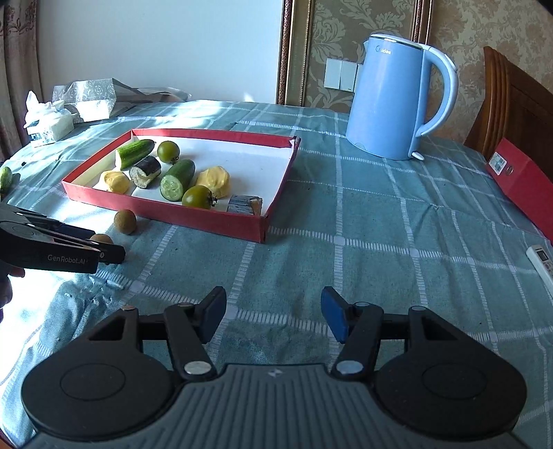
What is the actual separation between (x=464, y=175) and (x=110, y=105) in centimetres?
87.7

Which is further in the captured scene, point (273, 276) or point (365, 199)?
point (365, 199)

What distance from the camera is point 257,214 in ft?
0.83

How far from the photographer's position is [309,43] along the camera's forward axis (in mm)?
567

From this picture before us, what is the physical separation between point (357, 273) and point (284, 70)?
0.62 metres

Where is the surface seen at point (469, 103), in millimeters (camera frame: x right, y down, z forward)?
(639, -414, 589)

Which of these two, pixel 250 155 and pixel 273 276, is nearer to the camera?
pixel 273 276

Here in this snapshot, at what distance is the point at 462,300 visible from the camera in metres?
0.21

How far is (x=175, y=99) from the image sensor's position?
67.7 cm

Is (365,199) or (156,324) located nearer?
(156,324)

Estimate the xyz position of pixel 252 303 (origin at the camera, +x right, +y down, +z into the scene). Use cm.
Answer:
(-1.8, 6.1, 20.9)

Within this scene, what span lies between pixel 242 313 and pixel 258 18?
763 millimetres

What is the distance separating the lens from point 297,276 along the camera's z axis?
0.23 m

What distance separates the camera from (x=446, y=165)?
17.78 inches

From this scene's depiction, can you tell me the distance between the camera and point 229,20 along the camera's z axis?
57.6cm

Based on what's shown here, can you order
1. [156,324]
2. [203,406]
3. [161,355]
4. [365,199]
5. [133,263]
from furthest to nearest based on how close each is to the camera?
[365,199] > [133,263] > [161,355] > [156,324] > [203,406]

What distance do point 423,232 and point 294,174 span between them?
194 millimetres

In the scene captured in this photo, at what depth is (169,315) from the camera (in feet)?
0.27

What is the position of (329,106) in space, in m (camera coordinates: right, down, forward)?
(0.163, -0.362, 0.686)

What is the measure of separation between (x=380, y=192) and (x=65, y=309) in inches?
16.13

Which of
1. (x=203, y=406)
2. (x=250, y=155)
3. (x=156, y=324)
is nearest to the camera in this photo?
(x=203, y=406)

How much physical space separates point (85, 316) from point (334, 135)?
19.89 inches

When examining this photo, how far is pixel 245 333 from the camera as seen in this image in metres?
0.19
